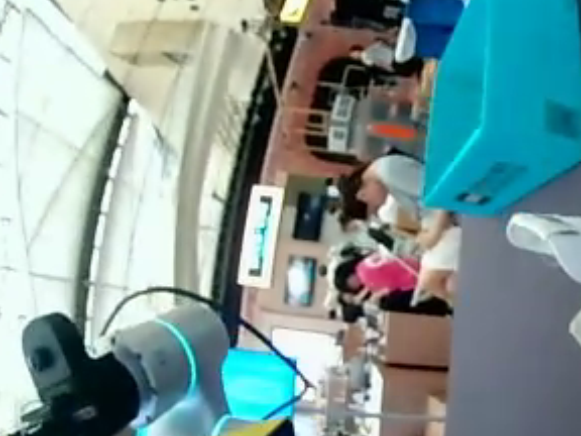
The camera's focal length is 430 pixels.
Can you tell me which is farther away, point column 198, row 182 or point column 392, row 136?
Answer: Point column 198, row 182.
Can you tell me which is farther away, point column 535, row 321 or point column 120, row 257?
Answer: Point column 120, row 257.
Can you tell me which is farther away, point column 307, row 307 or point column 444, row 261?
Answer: Point column 307, row 307.
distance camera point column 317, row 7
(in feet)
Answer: ~20.3 ft.
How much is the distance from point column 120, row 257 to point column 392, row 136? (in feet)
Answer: ~13.9 ft.
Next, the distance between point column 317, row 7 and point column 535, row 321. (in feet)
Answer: ~21.9 ft.
